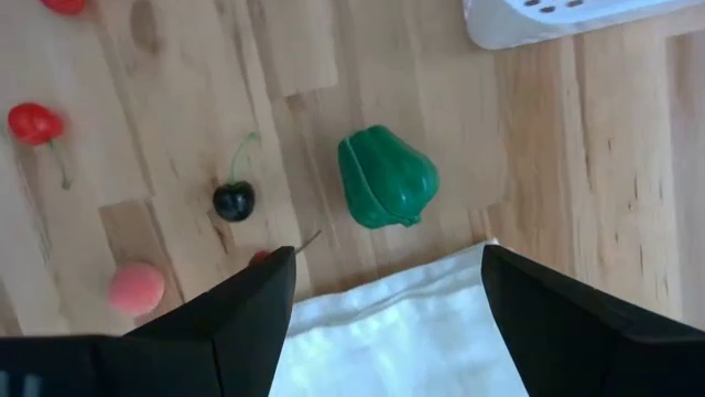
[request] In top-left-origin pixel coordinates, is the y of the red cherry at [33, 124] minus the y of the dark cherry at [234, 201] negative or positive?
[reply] negative
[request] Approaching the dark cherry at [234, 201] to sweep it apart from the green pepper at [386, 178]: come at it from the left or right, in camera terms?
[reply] right
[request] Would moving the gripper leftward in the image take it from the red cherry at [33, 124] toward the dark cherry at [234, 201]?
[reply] no
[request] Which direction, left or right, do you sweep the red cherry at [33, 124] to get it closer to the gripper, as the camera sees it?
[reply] right
